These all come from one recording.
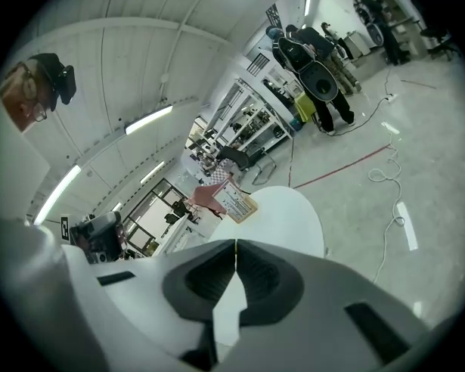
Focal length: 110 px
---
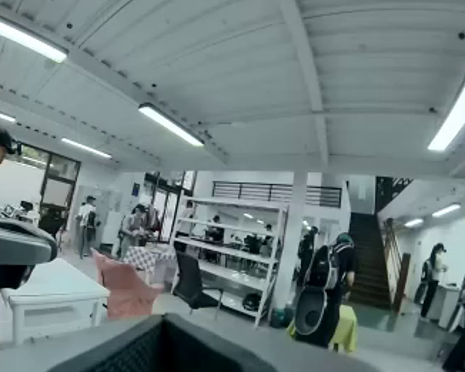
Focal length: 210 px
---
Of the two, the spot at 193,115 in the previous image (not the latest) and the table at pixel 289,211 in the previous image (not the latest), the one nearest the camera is the table at pixel 289,211 in the previous image (not the latest).
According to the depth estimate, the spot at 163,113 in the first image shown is 1.94 metres from the camera.
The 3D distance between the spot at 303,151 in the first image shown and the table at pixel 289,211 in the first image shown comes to 1.73 metres.
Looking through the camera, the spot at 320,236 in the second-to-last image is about 0.16 metres away.
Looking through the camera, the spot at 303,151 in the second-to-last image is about 1.56 metres away.
